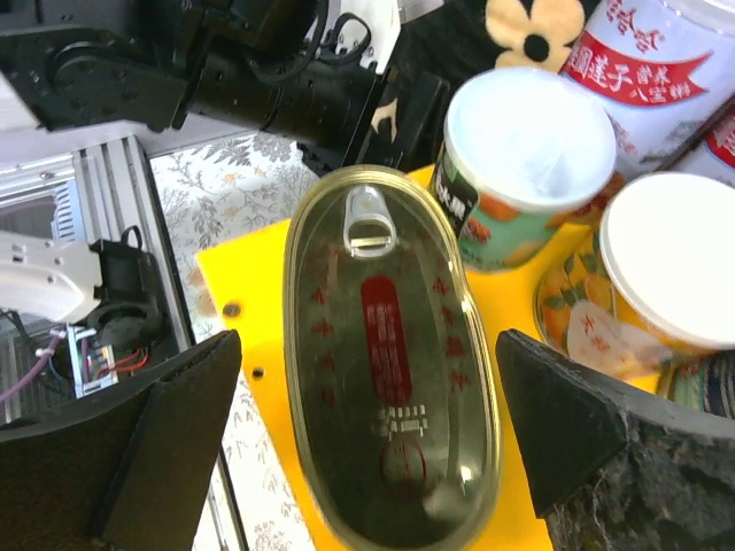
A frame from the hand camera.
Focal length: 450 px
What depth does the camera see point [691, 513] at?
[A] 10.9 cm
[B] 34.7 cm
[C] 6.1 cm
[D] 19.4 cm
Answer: [C] 6.1 cm
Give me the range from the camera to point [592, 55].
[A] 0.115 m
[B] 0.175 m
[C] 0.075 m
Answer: [B] 0.175 m
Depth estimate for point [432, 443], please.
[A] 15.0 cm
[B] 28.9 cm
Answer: [A] 15.0 cm
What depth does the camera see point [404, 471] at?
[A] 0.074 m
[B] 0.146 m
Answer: [B] 0.146 m
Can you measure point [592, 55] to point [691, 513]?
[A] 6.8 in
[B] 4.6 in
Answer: [A] 6.8 in
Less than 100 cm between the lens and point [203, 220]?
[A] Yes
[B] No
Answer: [A] Yes
